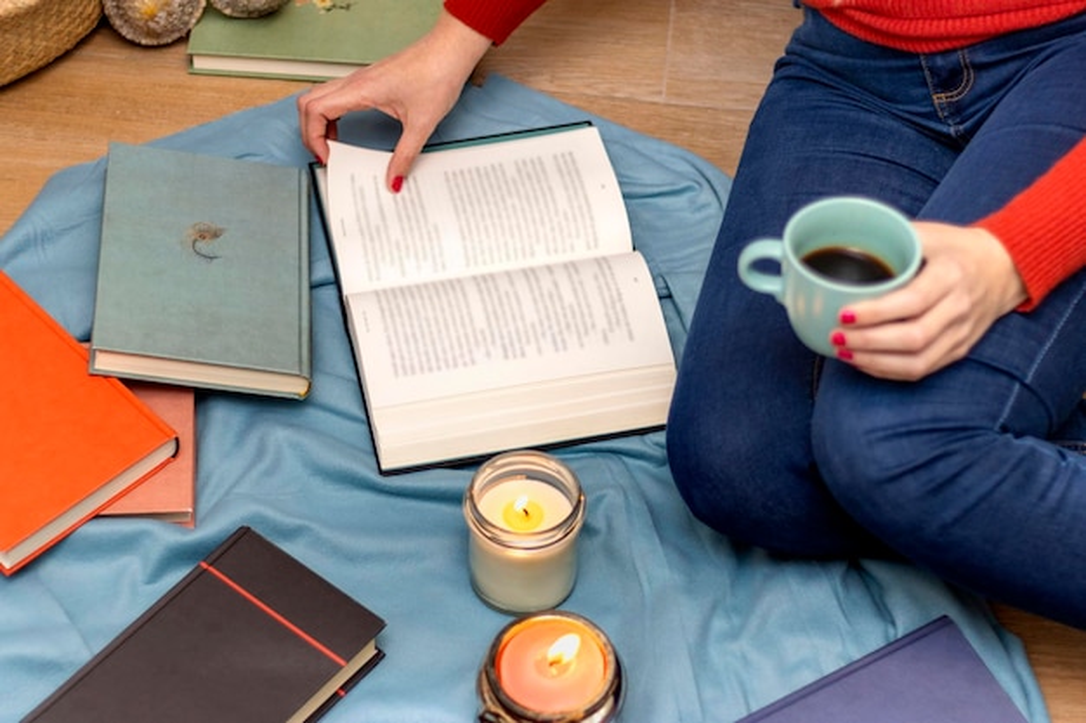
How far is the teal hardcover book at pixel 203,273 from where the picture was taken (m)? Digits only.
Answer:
1.48
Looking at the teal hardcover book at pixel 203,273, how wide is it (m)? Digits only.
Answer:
0.16
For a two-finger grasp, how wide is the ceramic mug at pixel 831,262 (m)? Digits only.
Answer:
0.09
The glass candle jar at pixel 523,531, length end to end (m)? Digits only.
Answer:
0.10
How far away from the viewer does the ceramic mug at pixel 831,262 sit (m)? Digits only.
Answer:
1.22
